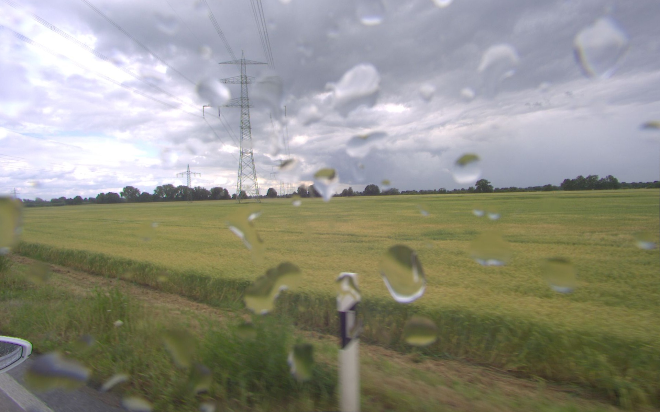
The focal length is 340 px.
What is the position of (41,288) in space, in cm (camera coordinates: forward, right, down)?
(651, -558, 142)

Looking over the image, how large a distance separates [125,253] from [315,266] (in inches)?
322

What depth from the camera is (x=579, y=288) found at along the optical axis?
7775mm

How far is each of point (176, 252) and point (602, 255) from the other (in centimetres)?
1640

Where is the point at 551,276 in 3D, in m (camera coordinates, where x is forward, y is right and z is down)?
(9.13, 5.99, 1.66)

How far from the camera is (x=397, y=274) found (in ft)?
30.8

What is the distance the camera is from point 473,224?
26.7 meters

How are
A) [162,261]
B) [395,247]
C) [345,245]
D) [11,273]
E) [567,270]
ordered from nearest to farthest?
[11,273]
[567,270]
[162,261]
[395,247]
[345,245]

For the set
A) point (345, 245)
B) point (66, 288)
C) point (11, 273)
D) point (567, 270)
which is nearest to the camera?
point (66, 288)

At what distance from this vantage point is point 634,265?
995 centimetres

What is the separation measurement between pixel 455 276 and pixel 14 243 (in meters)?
23.7

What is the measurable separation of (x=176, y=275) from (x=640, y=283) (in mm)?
11850

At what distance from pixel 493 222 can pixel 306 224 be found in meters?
15.8

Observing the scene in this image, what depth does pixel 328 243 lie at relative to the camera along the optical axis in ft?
55.4

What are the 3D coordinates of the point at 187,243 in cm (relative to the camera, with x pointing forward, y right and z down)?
(1741, -739, 156)

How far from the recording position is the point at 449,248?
14.9m

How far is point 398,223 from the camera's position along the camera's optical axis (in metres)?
28.6

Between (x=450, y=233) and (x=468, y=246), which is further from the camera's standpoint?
(x=450, y=233)

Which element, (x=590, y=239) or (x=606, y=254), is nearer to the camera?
(x=606, y=254)

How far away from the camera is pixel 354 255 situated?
1273 cm

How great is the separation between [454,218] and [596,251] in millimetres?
21543

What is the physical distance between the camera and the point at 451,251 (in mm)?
13126

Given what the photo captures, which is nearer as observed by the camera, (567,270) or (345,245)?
(567,270)
